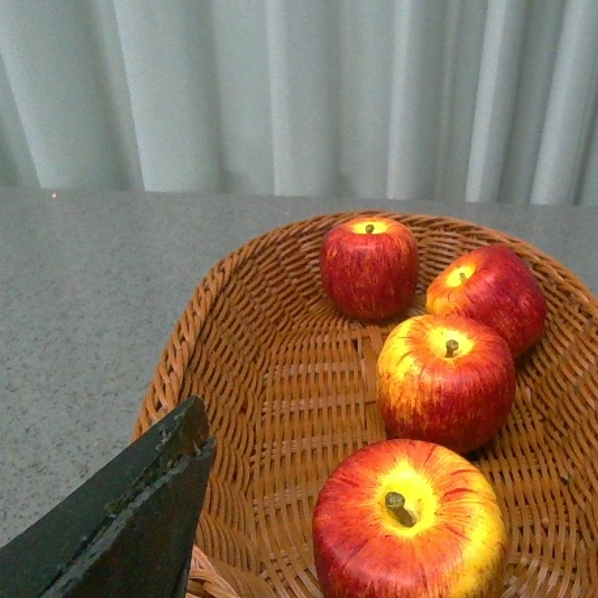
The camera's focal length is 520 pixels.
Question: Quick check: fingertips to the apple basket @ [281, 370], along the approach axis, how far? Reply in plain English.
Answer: The approach depth from the fingertips to the apple basket is about 7 in.

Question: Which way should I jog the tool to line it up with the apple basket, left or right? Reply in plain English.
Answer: Horizontally, the apple basket is offset from the gripper to the left.

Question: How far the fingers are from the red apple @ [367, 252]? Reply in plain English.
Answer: The Euclidean distance from the gripper fingertips to the red apple @ [367, 252] is 10 in.

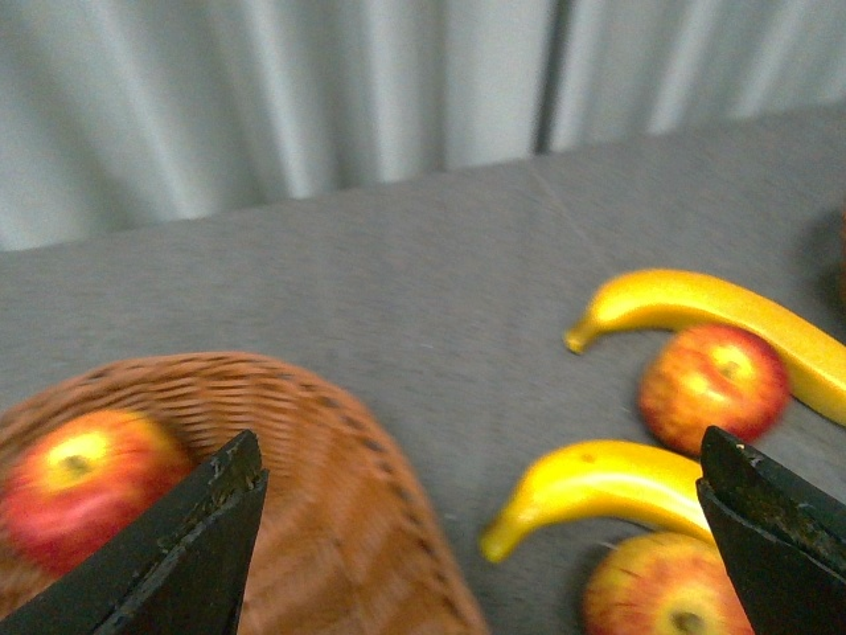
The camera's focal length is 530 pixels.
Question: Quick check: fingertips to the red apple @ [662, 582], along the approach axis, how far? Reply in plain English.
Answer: The approach depth from the fingertips to the red apple @ [662, 582] is about 2 in.

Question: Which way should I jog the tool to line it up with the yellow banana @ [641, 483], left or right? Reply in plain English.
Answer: Horizontally, the yellow banana @ [641, 483] is offset from the gripper to the right.

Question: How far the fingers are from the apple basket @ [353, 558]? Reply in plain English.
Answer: The Euclidean distance from the gripper fingertips to the apple basket @ [353, 558] is 7 in.

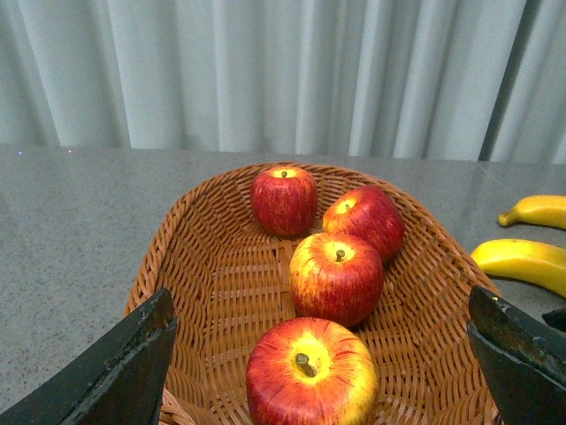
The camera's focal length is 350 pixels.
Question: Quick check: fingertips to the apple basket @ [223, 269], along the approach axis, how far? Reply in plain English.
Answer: The approach depth from the fingertips to the apple basket is about 7 in.

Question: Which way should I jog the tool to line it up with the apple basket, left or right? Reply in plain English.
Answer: Horizontally, the apple basket is offset from the gripper to the left.

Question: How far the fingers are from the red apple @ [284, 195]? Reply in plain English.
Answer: The Euclidean distance from the gripper fingertips to the red apple @ [284, 195] is 10 in.

